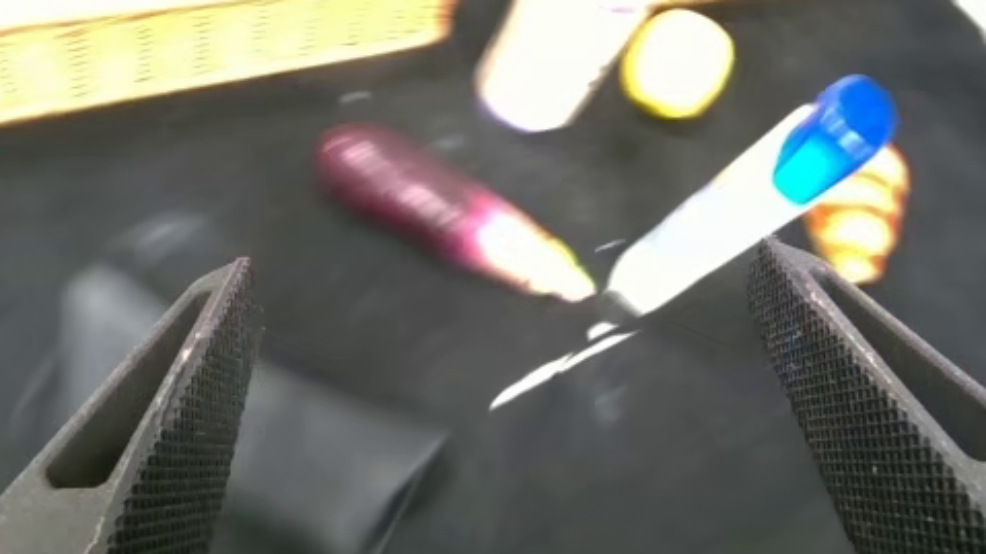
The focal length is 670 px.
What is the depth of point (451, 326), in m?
0.36
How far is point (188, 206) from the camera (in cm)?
33.8
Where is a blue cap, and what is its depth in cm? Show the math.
Position in the image: (844, 132)
Edge pixels: (780, 192), (884, 88)
Size in pixels = √((884 - 780)² + (192 - 88)²) = 147 px
Real size ≈ 6.1 cm
Distance = focal length · real size / size in pixels = 670 · 6.1 / 147 = 27.8 cm
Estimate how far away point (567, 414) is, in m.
0.36
